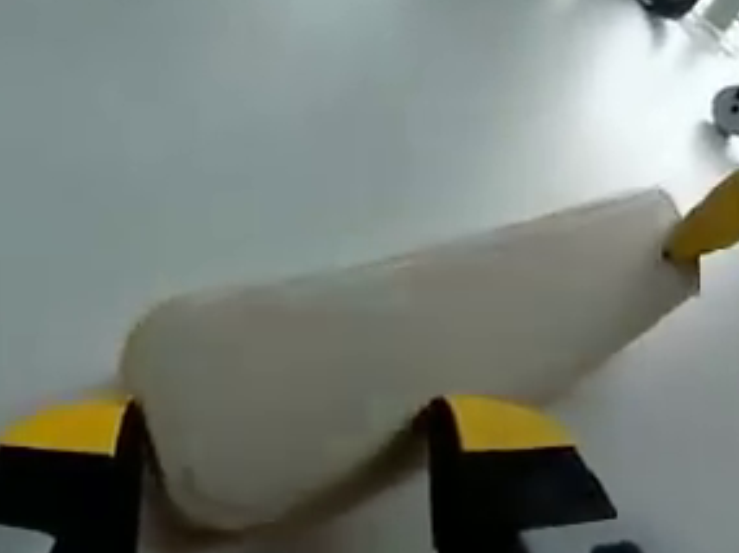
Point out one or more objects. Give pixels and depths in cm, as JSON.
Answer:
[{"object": "cutlery case", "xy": [377, 349], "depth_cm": 12.7}]

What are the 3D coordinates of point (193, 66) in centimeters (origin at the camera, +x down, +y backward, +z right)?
(-9.8, -23.8, -8.4)

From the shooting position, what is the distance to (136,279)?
0.174m

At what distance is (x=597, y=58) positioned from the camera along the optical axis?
0.443 m

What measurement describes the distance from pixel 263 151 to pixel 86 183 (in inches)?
3.01

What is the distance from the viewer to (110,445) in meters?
0.090

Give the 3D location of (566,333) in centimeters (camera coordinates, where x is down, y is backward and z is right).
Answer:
(1.9, -15.9, 5.9)

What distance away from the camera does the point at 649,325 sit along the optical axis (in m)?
0.190

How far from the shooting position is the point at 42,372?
0.144m

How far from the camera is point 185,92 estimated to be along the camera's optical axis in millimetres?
226

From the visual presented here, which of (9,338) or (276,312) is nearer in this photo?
(276,312)

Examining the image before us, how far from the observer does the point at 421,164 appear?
0.859ft

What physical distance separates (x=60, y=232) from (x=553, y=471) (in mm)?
167

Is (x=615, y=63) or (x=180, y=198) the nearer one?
(x=180, y=198)

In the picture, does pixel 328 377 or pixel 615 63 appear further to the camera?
pixel 615 63

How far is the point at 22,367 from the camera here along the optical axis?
141 millimetres

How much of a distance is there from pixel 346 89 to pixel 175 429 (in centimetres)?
21.4

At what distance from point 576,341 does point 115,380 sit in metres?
0.140
